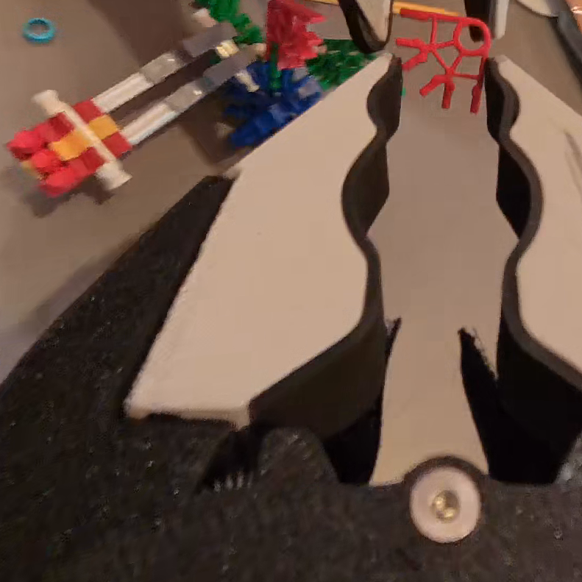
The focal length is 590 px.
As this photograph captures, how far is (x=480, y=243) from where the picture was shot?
251 millimetres

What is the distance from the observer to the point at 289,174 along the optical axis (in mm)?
97

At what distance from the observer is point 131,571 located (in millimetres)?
60

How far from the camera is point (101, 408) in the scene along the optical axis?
0.248ft

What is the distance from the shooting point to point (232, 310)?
0.266 feet

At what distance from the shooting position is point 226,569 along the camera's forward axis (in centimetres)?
5.8

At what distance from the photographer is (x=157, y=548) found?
0.198 feet

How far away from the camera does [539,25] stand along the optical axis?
0.29m
